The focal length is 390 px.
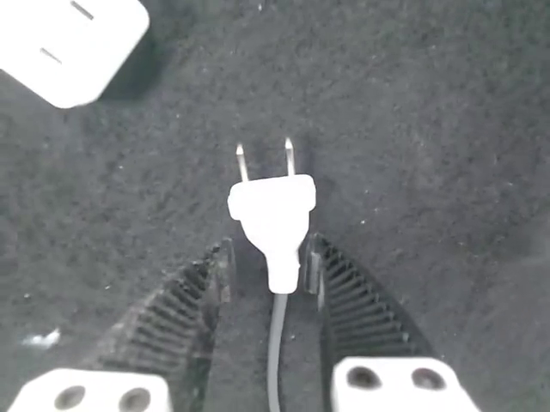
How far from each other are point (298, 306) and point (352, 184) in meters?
0.047

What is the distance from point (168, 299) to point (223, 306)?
37 millimetres

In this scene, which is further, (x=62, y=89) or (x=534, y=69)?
(x=534, y=69)

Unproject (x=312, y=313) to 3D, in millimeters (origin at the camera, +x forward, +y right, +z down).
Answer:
(135, 15, 39)

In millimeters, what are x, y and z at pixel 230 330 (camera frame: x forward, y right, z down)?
(135, -14, 45)

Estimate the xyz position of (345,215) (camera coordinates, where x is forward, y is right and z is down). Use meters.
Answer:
(0.123, 0.024, 0.005)

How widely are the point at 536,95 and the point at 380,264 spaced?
0.224 ft

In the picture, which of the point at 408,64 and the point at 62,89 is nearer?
the point at 62,89

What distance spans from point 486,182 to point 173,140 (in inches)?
3.80

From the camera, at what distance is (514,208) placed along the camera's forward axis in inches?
4.96

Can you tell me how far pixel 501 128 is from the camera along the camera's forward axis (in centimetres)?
11.7

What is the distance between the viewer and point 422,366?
0.077 metres

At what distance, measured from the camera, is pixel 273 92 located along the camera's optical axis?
0.108 meters

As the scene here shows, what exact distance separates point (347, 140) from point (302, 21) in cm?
3.5

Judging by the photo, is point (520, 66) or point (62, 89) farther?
point (520, 66)

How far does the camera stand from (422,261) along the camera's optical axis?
13.1 centimetres

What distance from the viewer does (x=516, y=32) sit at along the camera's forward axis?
107 millimetres

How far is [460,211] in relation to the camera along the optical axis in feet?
0.411

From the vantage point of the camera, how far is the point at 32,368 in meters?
0.136

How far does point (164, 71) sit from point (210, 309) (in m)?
0.065

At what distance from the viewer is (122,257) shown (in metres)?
0.123
